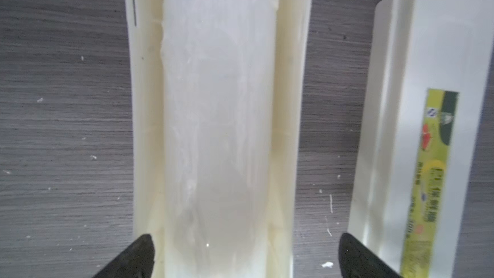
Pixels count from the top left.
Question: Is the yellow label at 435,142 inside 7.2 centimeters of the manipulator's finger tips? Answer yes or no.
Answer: no

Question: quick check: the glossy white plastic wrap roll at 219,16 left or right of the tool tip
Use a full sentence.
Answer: The glossy white plastic wrap roll at 219,16 is positioned to the gripper's left.

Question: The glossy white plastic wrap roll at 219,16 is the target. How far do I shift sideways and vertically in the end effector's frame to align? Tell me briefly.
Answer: You'd move 10 millimeters left and 95 millimeters up.

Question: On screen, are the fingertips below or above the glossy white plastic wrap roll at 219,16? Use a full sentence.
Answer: The fingertips appear below the glossy white plastic wrap roll at 219,16 in the 2D image.

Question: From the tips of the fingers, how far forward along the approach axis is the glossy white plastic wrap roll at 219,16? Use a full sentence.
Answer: Measured along the approach axis, the fingertips are short of the glossy white plastic wrap roll at 219,16 by 42 millimeters.

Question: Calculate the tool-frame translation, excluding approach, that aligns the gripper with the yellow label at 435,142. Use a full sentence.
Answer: It's 143 millimeters right and 22 millimeters up in the gripper's frame.

